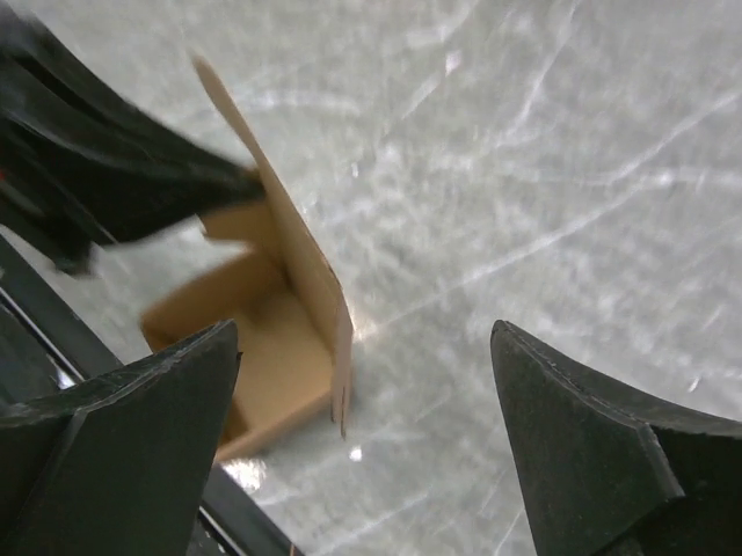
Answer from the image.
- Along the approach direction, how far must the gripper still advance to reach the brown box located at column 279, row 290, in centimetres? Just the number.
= 15.1
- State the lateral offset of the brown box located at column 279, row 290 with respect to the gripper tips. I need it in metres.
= 0.079 to the left
